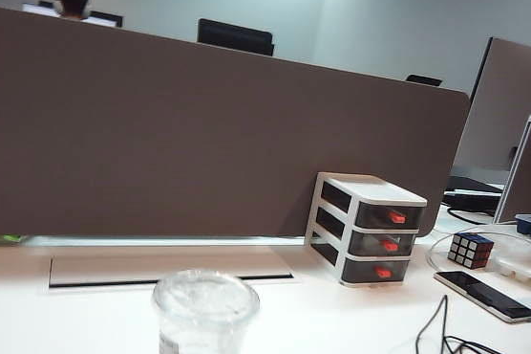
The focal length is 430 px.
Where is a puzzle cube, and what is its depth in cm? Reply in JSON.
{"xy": [470, 250], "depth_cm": 90.2}
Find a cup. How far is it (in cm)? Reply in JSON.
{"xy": [206, 307], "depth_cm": 36.9}
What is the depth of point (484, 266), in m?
0.92
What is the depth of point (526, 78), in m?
1.25
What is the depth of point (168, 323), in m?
0.36
